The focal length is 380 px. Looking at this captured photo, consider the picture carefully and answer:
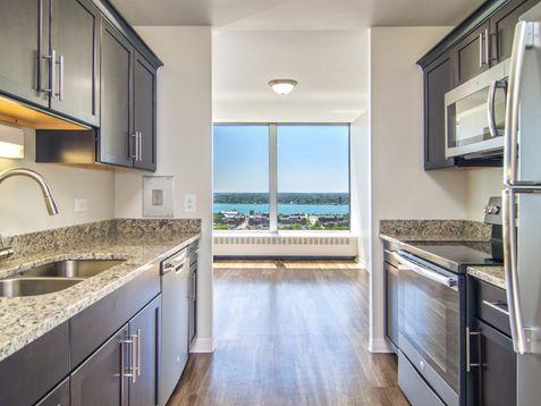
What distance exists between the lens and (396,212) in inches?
124

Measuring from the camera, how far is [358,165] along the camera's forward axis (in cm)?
701

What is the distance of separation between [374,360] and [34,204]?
2.56 metres

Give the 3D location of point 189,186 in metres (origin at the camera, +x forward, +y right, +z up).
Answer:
(3.05, -0.65, 0.13)

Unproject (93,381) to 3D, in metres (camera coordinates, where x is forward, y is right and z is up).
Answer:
(1.24, -0.59, -0.59)

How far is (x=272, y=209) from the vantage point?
7.46m

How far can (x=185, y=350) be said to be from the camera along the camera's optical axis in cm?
264

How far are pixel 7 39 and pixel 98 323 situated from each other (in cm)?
101

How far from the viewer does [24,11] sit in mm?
1329

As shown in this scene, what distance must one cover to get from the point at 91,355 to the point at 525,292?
1.32 meters

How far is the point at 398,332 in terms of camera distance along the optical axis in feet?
8.68

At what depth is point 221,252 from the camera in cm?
715

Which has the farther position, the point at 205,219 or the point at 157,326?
the point at 205,219

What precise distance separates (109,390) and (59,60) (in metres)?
1.31

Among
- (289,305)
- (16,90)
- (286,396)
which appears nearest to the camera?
(16,90)

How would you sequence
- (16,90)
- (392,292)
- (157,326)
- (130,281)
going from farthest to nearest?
(392,292), (157,326), (130,281), (16,90)

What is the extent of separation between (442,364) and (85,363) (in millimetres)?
1668

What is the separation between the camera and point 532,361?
1.12 metres

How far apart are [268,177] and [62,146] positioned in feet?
18.2

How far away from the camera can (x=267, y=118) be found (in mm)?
6974

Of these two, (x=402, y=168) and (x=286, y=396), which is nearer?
(x=286, y=396)

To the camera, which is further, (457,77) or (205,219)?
(205,219)

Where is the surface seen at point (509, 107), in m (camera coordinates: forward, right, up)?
(1.12, 0.68, 0.27)
